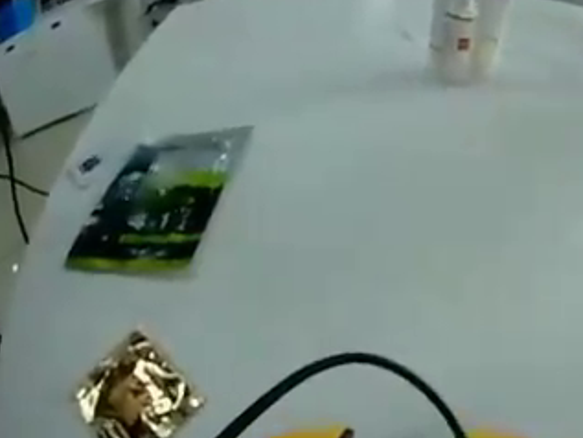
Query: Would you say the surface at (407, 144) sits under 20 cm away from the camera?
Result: no
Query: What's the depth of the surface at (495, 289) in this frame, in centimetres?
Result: 19.2 cm
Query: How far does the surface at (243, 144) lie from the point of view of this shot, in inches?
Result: 13.0 in
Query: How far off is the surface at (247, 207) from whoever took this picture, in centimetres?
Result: 27.0 cm
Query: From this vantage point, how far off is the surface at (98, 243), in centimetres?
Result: 26.6 cm
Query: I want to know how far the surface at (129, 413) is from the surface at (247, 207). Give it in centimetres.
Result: 15.3 cm
